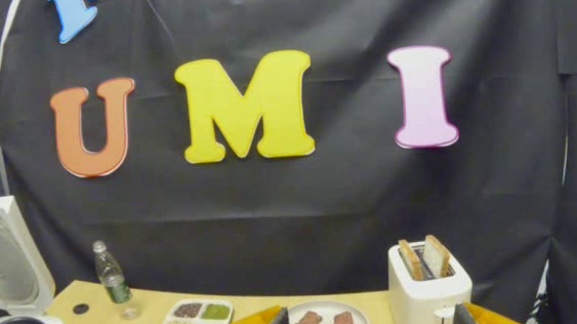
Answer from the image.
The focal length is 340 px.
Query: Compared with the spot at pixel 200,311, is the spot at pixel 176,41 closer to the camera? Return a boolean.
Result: false
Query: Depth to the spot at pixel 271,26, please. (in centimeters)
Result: about 82.9 cm
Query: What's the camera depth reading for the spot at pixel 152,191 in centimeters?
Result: about 90.1 cm
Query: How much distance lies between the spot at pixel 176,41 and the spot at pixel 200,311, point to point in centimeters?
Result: about 80.8 cm
